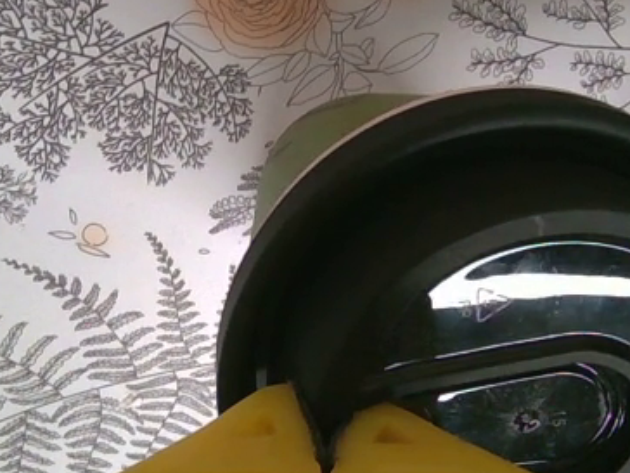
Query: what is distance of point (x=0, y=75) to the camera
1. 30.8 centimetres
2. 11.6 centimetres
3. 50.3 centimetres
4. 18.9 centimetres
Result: 4. 18.9 centimetres
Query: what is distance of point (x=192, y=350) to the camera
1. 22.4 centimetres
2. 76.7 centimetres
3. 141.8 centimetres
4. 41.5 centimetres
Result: 1. 22.4 centimetres
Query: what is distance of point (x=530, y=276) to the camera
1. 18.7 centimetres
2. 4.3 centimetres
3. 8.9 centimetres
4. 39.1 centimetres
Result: 3. 8.9 centimetres
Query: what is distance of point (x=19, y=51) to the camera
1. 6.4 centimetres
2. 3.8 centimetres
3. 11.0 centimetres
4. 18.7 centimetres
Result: 4. 18.7 centimetres
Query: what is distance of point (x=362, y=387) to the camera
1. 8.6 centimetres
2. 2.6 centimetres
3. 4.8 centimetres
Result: 1. 8.6 centimetres
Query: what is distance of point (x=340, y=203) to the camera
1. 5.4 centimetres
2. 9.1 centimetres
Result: 2. 9.1 centimetres
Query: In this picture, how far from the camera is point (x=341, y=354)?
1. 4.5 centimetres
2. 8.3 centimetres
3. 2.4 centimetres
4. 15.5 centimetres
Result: 2. 8.3 centimetres
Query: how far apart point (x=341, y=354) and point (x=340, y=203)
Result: 2.0 centimetres
